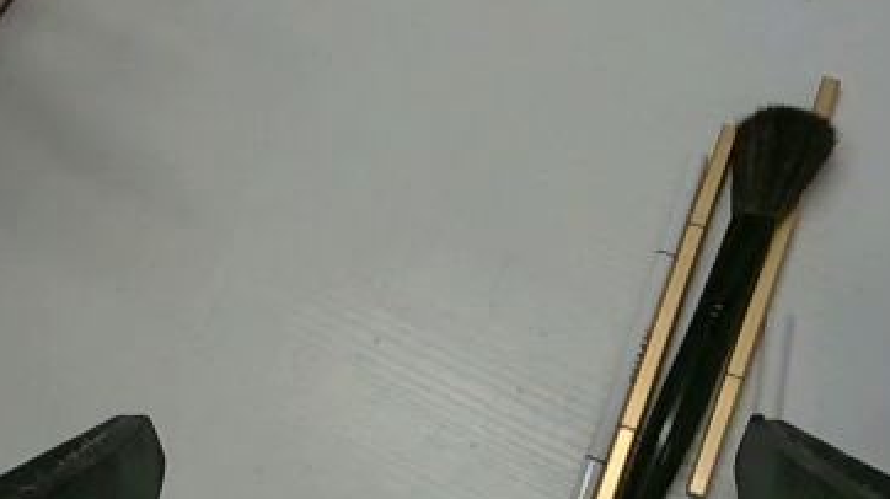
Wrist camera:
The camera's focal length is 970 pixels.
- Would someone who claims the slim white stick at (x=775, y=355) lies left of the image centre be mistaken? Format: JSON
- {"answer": "yes"}
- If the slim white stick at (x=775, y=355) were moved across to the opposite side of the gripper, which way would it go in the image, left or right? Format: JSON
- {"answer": "left"}
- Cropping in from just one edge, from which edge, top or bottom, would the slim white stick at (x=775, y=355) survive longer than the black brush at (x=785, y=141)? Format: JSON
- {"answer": "top"}
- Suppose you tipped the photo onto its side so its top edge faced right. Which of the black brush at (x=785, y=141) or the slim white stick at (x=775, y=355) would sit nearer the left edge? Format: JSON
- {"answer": "the slim white stick"}
